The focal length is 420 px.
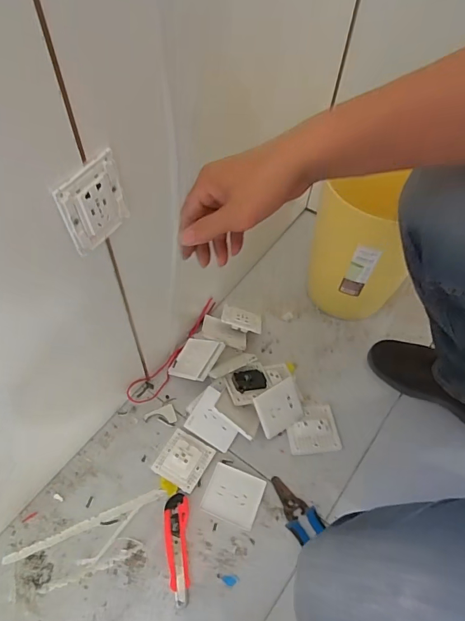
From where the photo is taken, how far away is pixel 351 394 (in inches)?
30.80

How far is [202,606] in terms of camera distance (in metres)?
0.562

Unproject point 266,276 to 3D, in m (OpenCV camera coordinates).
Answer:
(0.065, -0.065, 0.899)

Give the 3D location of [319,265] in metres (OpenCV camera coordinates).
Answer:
(0.157, -0.076, 0.815)

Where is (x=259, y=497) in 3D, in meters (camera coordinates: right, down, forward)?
(0.042, 0.311, 0.659)

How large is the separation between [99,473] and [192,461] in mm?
164

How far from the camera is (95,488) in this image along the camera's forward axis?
656mm

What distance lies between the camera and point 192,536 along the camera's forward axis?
2.023 ft

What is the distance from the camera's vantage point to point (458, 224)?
0.435m

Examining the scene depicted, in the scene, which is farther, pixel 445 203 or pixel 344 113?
pixel 445 203

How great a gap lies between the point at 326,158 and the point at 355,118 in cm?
3.5

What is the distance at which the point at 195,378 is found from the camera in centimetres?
74.1

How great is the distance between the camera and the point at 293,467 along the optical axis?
0.696 meters

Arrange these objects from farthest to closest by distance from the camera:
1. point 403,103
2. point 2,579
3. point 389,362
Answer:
point 389,362
point 2,579
point 403,103

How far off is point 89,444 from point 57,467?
0.065 metres

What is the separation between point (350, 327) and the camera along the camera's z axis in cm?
88.0

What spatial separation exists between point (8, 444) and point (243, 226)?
1.374 feet

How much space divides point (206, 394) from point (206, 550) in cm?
24.9

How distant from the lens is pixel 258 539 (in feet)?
2.050

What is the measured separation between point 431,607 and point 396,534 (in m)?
0.060

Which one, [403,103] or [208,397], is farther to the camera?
[208,397]

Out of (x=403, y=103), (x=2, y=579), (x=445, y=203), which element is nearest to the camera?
(x=403, y=103)

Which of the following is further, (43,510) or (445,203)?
(43,510)
